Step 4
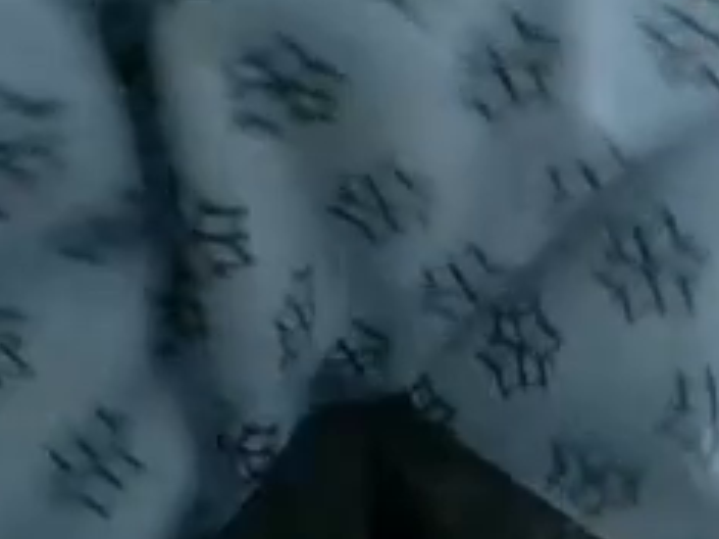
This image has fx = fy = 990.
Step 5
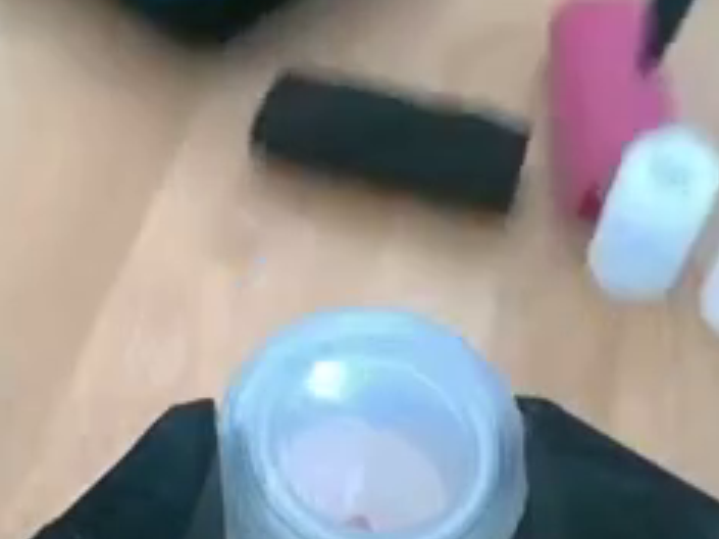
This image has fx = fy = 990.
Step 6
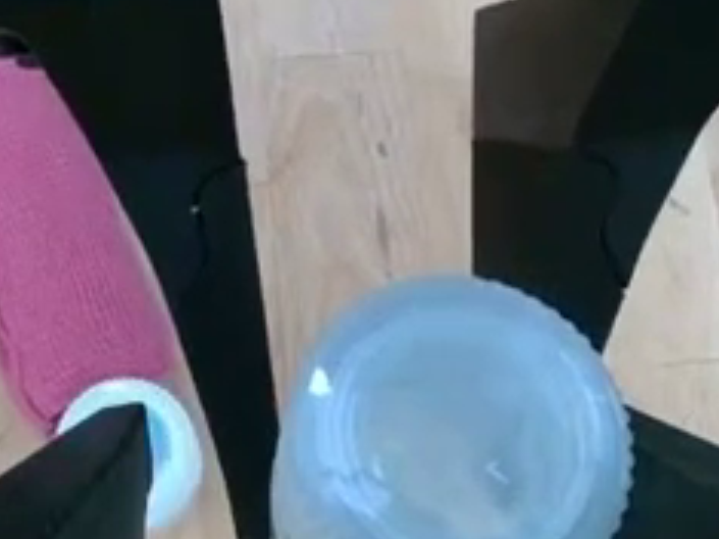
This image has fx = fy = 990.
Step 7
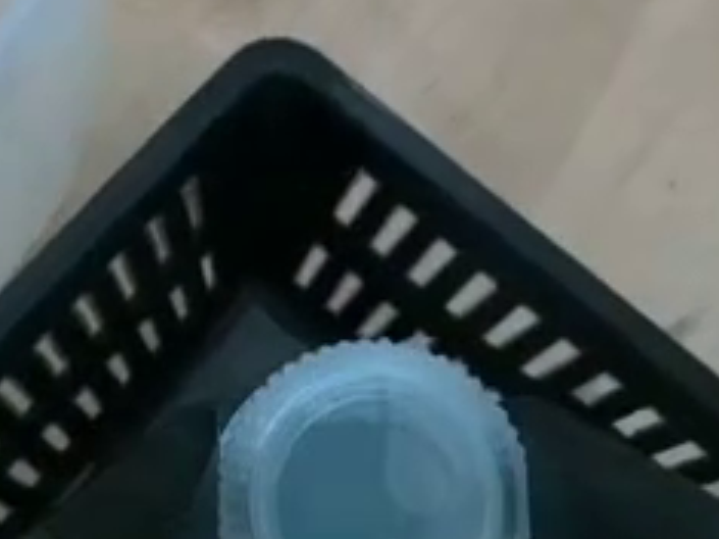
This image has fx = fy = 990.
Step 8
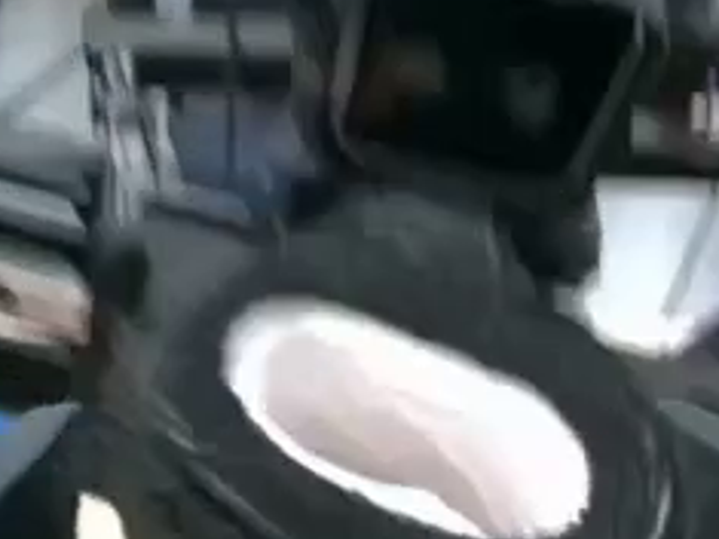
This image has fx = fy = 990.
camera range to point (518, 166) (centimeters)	17.5
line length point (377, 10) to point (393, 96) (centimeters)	1.6
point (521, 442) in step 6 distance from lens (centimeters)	8.6
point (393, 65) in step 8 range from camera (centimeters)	16.4
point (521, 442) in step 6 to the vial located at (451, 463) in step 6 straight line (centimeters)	0.6
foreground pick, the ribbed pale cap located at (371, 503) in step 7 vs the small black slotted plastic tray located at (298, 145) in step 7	ribbed pale cap
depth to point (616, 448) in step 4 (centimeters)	10.2
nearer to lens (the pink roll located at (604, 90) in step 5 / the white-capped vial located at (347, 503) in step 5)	white-capped vial
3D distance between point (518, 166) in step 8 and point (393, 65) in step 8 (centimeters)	2.9
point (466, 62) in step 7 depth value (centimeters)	18.9
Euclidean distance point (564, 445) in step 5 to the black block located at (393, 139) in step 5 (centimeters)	29.2
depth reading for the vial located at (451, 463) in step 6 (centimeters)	8.4
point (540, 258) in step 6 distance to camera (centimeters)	12.1
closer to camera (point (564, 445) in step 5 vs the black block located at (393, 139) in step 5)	point (564, 445) in step 5
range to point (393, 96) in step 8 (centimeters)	16.8
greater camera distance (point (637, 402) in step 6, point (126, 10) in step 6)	point (637, 402) in step 6
